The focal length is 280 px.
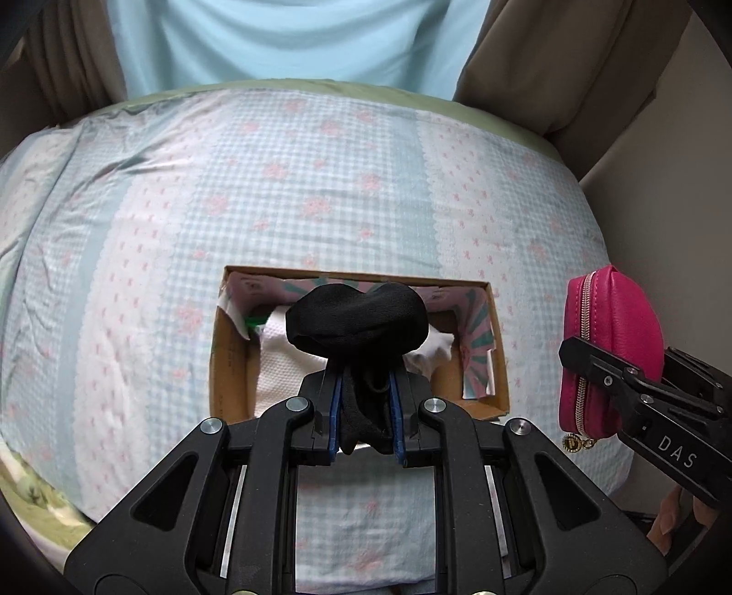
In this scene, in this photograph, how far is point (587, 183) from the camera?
759 millimetres

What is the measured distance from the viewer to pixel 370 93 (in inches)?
23.84

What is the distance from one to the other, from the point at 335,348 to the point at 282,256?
12.93 inches

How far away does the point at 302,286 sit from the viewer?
312 millimetres

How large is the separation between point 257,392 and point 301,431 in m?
0.26

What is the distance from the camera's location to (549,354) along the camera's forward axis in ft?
1.36

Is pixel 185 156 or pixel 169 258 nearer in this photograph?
pixel 169 258

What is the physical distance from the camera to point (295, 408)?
74 millimetres

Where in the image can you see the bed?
(137,275)

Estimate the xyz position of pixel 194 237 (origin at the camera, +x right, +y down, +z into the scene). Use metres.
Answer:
(-0.273, -0.067, 0.384)

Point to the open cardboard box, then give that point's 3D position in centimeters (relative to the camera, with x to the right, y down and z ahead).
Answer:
[224, 357], at (-14.8, 8.1, 25.9)

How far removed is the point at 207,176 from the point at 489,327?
0.52 meters

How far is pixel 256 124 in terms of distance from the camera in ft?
1.65

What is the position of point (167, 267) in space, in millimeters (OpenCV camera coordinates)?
(-309, -19, 357)

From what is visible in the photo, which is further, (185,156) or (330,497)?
(185,156)

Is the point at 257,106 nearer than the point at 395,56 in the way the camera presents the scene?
Yes

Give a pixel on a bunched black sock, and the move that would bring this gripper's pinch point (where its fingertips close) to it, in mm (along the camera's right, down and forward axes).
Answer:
[357, 321], offset (-3, -20, -32)

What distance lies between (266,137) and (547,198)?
65.4 cm

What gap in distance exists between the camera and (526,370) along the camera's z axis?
1.295 ft

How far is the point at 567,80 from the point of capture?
0.49 metres
